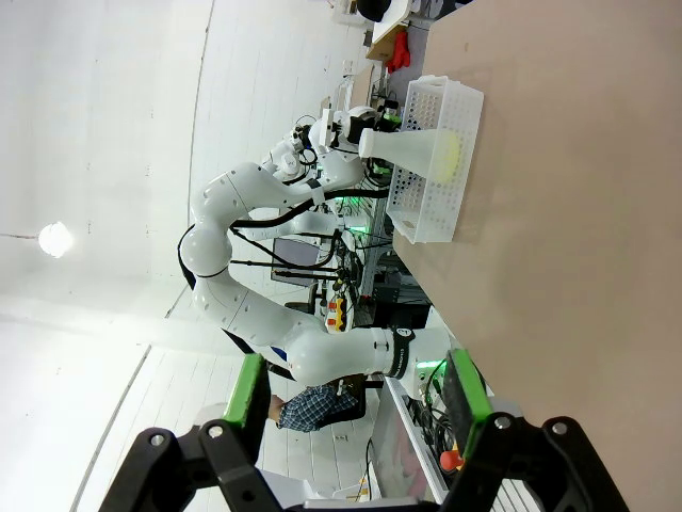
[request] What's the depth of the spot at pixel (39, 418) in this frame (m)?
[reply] 2.143
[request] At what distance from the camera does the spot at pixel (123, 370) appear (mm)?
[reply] 2992
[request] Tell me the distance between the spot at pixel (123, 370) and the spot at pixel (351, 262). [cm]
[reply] 238.6
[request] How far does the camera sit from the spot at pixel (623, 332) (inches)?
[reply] 11.0
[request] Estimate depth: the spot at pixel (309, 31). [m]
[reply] 3.840
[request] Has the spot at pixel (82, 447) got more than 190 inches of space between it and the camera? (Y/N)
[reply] N.
